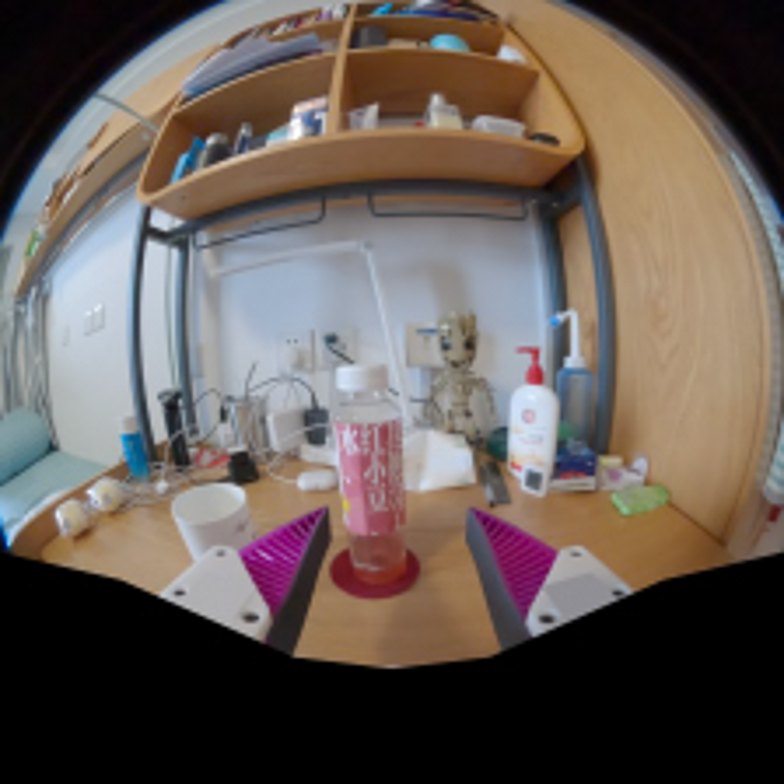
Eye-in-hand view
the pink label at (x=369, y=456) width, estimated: 4.4 centimetres.
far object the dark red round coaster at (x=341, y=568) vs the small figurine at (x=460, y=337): The small figurine.
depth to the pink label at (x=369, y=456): 21.1 centimetres.
